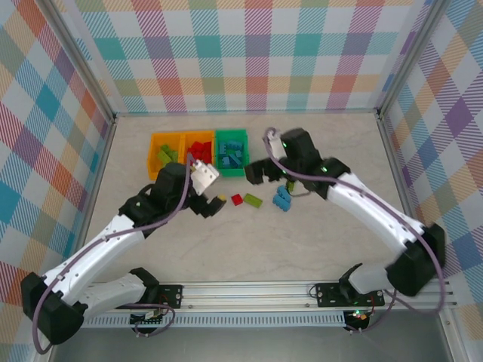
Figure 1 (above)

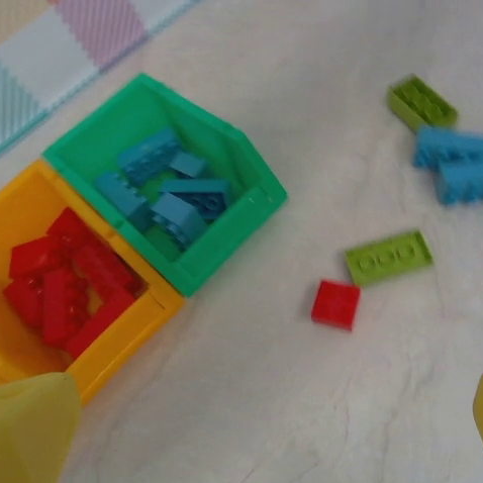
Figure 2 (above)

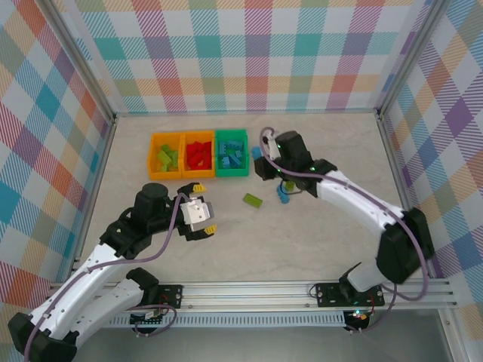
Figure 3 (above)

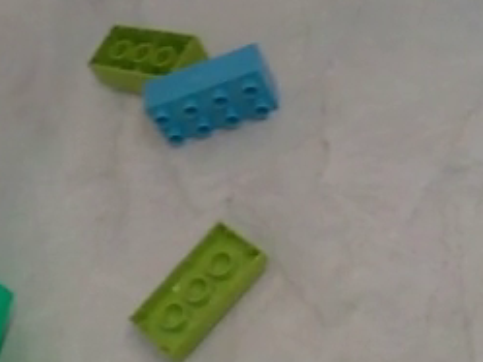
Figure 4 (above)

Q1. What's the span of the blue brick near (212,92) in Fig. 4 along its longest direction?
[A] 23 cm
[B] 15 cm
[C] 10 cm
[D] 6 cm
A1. [D] 6 cm

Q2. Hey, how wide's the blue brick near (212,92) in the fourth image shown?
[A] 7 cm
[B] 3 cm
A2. [B] 3 cm

